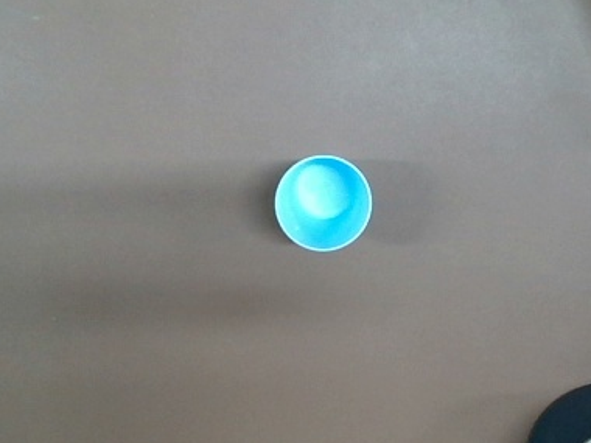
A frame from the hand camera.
Query: Between the surface at x=206, y=199 and the surface at x=20, y=0, how far is it? Tell me briefly.
Result: Estimated: 23.1 cm.
Query: the depth at the surface at x=132, y=299? Answer in a sentence.
Result: The camera is 59.3 cm from the surface at x=132, y=299.
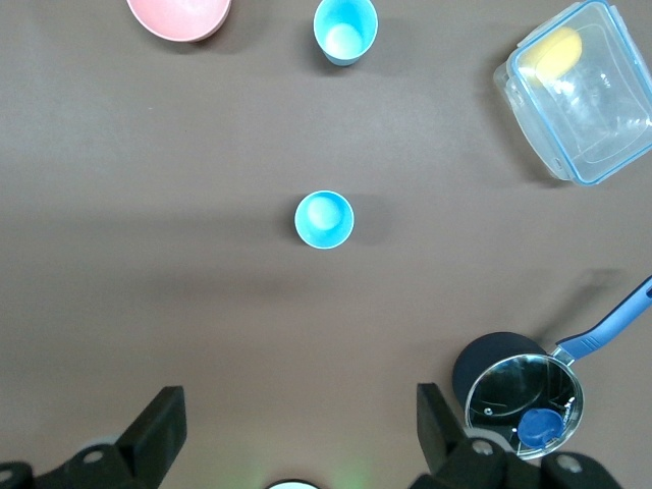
Query: Between the surface at x=303, y=377 and the surface at x=60, y=377, how far is it? Tell me briefly.
Result: Estimated: 41.1 cm.
Query: the depth at the surface at x=152, y=323? Answer in a sentence.
Result: The camera is 63.7 cm from the surface at x=152, y=323.
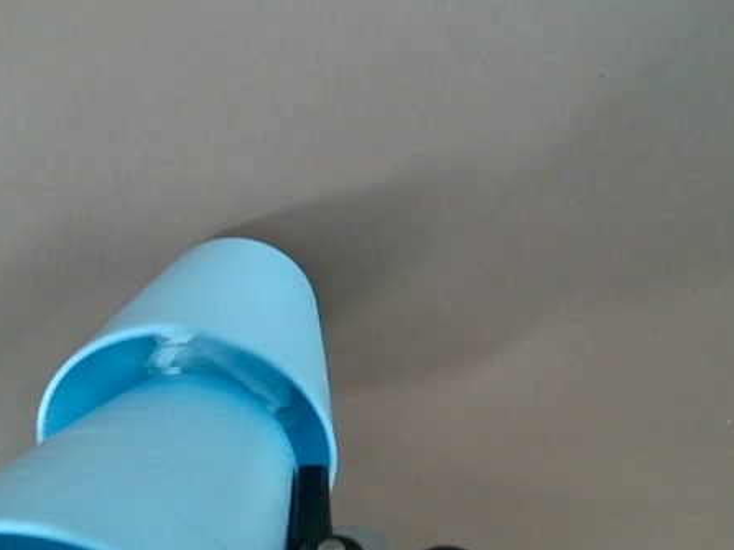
Query: Between the surface at x=2, y=252 and the surface at x=657, y=529, how far is it? Tell me briefly.
Result: Estimated: 28.9 cm.
Query: the depth at the surface at x=530, y=53? Answer in a sentence.
Result: The camera is 21.2 cm from the surface at x=530, y=53.
